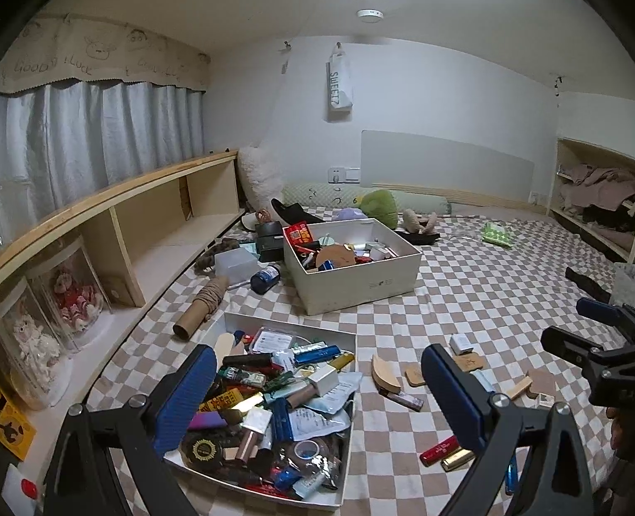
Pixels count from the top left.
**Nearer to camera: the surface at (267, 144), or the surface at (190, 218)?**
The surface at (190, 218).

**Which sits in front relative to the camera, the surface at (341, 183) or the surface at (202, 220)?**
The surface at (202, 220).

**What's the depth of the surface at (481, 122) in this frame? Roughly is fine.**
109 cm.

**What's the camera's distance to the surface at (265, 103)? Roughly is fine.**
117 cm.

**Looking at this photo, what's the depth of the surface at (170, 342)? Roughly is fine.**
43 cm.

